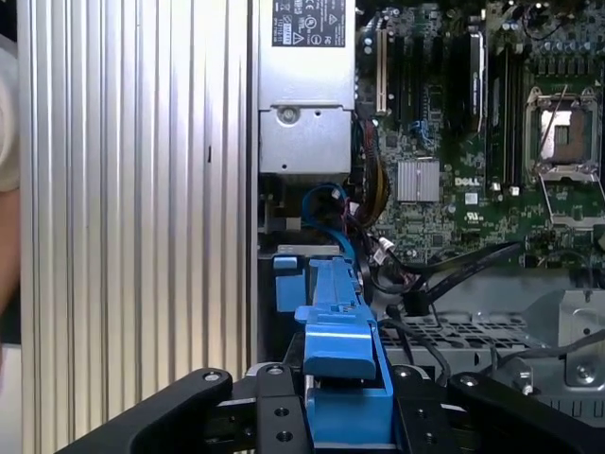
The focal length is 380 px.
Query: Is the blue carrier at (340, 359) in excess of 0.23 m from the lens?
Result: No.
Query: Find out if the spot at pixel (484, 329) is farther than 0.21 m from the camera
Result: Yes.
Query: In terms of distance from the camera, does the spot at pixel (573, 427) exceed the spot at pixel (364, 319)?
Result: No.
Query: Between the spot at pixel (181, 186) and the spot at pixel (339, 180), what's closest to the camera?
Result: The spot at pixel (339, 180).
